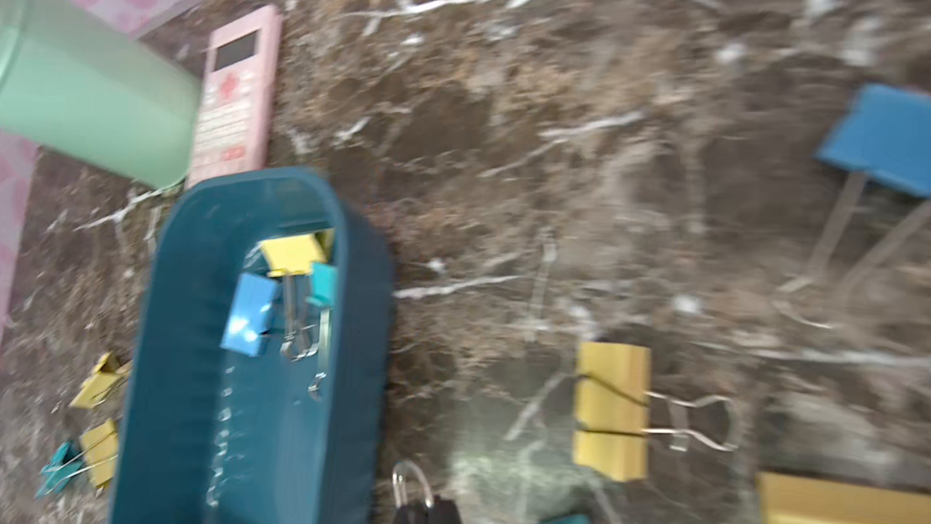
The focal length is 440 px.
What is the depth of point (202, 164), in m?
0.366
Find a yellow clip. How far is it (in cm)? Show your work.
Location: (109, 371)
Opposite edges: (84, 408), (118, 361)
Size in pixels = sqrt((118 - 84)^2 + (408 - 361)^2) = 58 px
Physical size ≈ 5.6 cm
Depth = focal length * physical size / size in pixels = 440 * 5.6 / 58 = 42.5 cm
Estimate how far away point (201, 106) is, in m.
0.382
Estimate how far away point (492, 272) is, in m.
0.238
